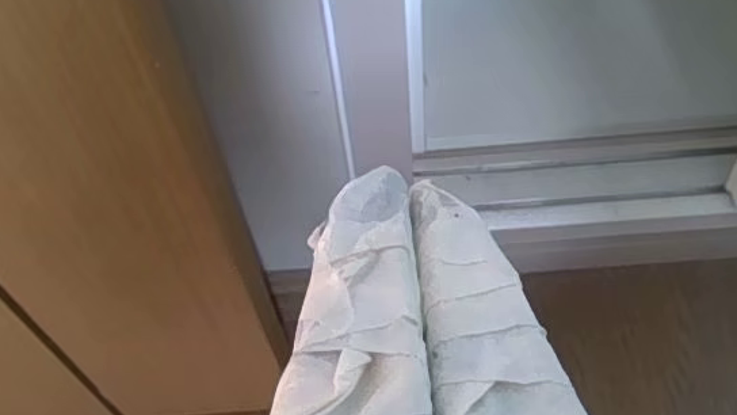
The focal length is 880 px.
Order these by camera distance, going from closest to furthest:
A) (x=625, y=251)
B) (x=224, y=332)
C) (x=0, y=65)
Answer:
(x=0, y=65)
(x=224, y=332)
(x=625, y=251)

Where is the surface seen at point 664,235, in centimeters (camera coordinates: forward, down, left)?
(80.9, 2.6, -26.4)

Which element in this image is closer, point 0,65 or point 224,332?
point 0,65

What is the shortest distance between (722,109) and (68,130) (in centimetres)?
64.1

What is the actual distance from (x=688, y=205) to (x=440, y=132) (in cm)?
23.0

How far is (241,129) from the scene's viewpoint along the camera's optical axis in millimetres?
601

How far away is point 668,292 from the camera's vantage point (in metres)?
0.829

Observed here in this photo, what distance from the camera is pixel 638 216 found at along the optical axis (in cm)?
79.1

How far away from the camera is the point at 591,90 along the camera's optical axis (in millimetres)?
865

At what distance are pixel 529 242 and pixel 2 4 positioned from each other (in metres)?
0.563

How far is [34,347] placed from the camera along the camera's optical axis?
0.605m

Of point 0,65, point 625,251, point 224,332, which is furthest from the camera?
point 625,251

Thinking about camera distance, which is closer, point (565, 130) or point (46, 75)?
point (46, 75)

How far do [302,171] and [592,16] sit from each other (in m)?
0.414

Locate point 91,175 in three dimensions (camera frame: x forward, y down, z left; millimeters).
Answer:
(437, -15, 139)

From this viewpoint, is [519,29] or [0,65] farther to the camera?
[519,29]

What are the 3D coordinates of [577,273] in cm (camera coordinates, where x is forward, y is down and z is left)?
(84.6, 6.3, -19.6)

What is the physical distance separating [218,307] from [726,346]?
47.2cm

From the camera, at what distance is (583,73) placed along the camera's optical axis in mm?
876

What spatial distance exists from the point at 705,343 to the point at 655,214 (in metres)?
0.125

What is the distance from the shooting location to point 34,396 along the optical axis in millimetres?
680

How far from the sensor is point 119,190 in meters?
0.452

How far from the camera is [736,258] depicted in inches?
33.17
